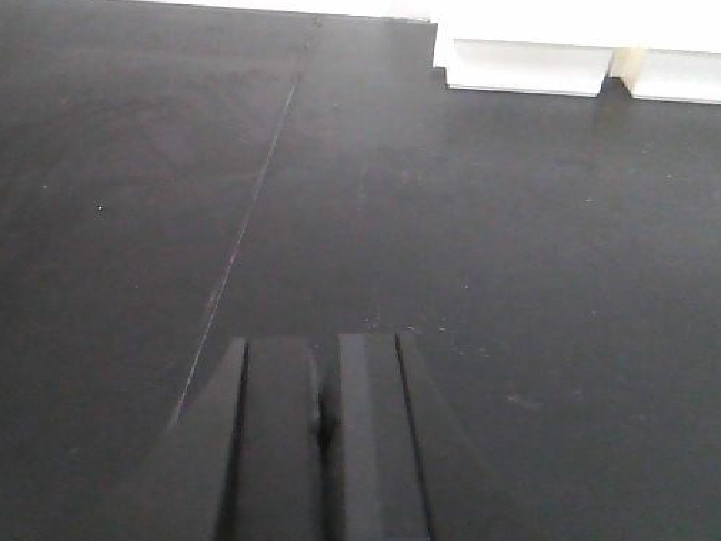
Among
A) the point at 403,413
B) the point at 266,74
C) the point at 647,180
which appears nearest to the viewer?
the point at 403,413

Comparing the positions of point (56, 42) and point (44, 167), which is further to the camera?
point (56, 42)

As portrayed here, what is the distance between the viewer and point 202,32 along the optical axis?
0.702 meters

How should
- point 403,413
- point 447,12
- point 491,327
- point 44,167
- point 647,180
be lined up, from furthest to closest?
point 447,12 → point 647,180 → point 44,167 → point 491,327 → point 403,413

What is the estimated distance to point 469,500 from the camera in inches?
3.04

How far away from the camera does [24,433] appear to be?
29.2 cm

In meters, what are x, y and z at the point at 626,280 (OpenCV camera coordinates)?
(0.147, 0.005, 0.406)

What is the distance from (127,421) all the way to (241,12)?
583 millimetres

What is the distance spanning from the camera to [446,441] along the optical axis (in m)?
0.088

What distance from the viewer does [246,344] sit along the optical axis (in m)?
0.108

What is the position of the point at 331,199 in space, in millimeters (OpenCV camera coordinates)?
(-18, -46, 454)

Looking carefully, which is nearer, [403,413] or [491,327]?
[403,413]

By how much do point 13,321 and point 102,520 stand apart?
0.309 metres

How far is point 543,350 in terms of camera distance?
0.355 meters

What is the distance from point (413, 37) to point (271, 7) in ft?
0.589

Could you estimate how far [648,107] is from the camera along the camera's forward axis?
23.85 inches

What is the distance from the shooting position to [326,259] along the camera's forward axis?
0.402 meters

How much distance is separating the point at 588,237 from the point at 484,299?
0.098 meters

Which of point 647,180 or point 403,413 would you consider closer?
point 403,413

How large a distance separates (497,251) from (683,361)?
111 millimetres

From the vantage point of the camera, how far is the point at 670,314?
15.18 inches

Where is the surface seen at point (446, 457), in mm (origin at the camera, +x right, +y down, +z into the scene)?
(10, 22, 85)

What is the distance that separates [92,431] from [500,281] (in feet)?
0.728
